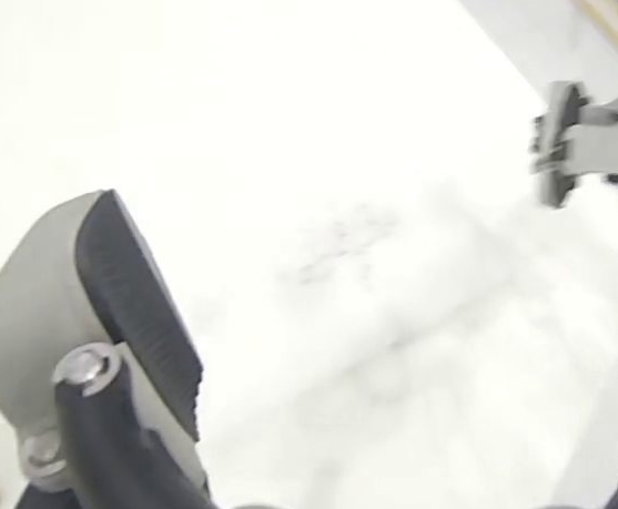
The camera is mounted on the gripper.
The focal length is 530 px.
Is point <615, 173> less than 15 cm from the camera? no
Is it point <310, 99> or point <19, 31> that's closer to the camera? point <19, 31>
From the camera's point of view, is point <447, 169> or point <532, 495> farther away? point <447, 169>
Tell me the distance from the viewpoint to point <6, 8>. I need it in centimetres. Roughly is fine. 38
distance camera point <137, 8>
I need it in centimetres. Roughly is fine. 42
